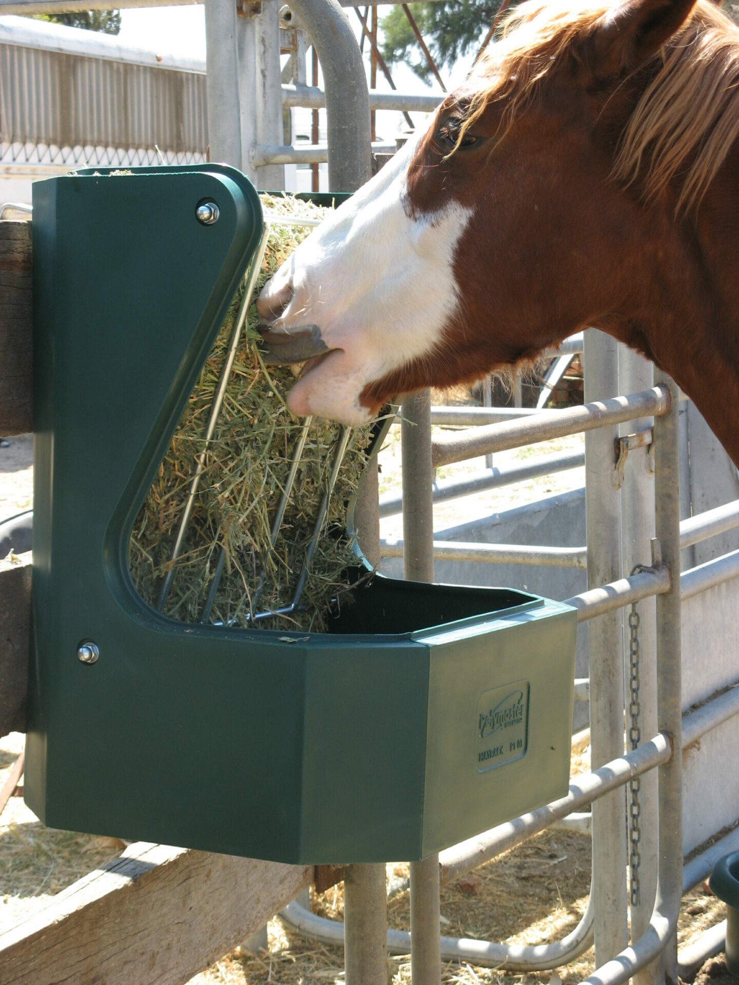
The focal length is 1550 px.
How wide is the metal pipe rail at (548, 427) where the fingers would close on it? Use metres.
0.04 m
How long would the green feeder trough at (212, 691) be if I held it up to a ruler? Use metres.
0.77 m
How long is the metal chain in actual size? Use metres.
0.61 m
